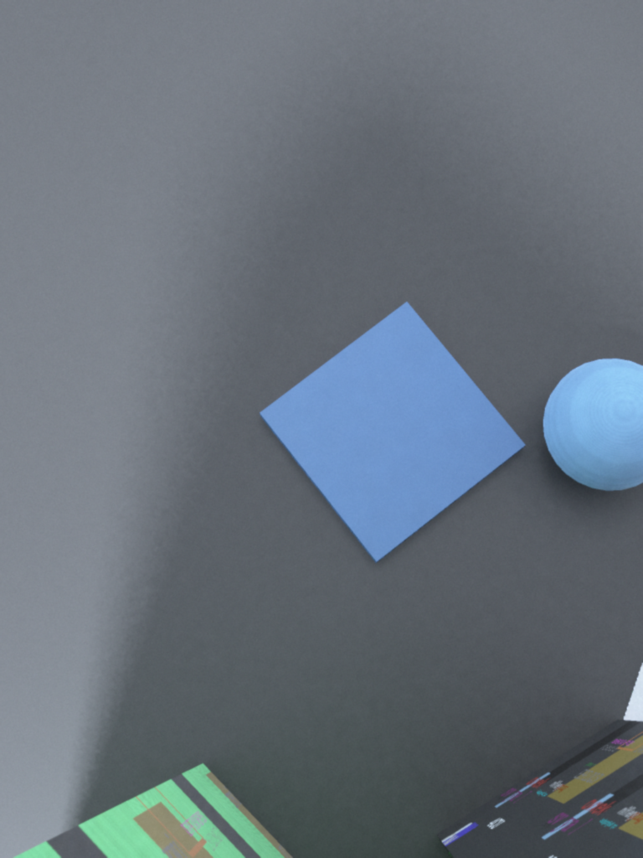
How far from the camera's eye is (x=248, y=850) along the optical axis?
0.946 ft

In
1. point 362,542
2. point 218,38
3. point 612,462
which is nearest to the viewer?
point 612,462

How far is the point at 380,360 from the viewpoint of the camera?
0.369 meters

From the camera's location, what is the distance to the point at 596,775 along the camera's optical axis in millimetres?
288

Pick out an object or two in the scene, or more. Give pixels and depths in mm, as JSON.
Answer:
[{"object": "ball", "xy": [599, 424], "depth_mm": 334}]

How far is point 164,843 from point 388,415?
172mm

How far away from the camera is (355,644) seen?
1.171ft

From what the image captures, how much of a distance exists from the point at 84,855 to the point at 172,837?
6.2cm

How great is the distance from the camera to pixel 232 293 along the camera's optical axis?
14.89 inches

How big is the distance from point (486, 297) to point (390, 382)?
0.039 meters

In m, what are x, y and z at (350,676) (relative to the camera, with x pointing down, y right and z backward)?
(0.068, 0.008, -0.355)

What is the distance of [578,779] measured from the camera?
296 millimetres

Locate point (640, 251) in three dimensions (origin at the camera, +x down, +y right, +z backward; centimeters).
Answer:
(-5.2, 9.5, -38.0)

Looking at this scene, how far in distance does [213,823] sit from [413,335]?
15.3 cm

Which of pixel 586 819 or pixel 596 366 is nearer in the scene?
pixel 586 819

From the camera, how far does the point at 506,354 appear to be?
374 millimetres

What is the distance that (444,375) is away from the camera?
0.368m

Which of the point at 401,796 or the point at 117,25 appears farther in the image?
the point at 117,25
